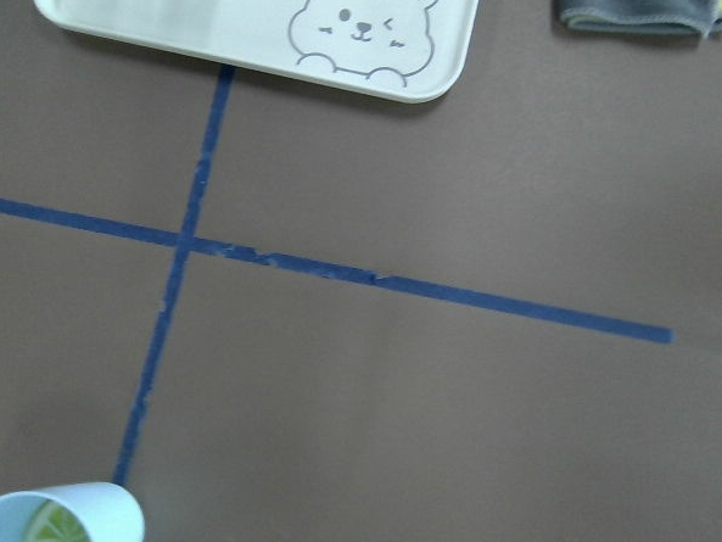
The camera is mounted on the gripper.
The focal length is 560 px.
Looking through the camera, the point at (x=375, y=99) is about 39.2 cm away.
The distance between the camera and the point at (x=37, y=353) comes out to 36.1 cm.
The distance separating the point at (x=335, y=150) and the point at (x=37, y=353) is roughly 23.7 cm.
The point at (x=96, y=323) appears at a camera distance of 36.4 cm.
The point at (x=375, y=99) and the point at (x=417, y=90) sit about 2.9 cm from each other.
The distance from the point at (x=178, y=156) to the point at (x=533, y=363) is 27.3 cm.
